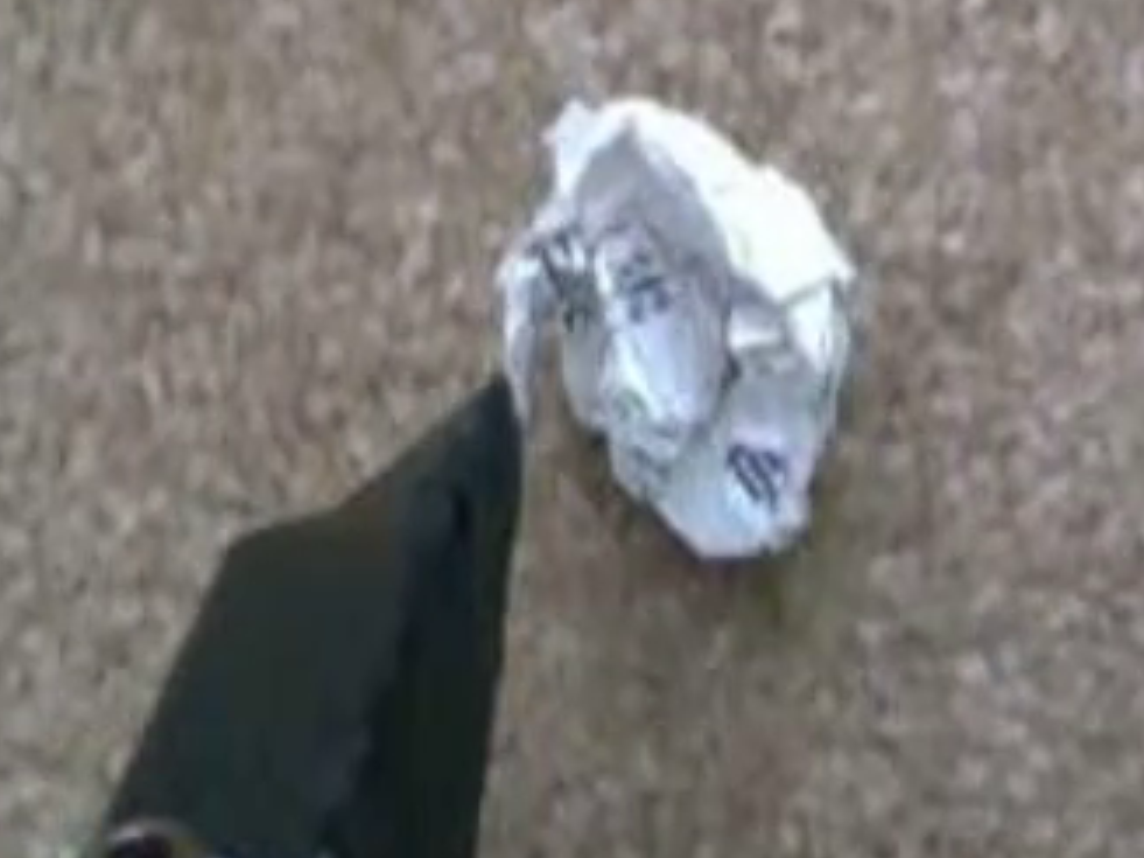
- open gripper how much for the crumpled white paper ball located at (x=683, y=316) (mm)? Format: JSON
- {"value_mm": 32}
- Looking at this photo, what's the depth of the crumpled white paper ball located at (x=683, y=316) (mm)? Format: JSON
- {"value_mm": 148}
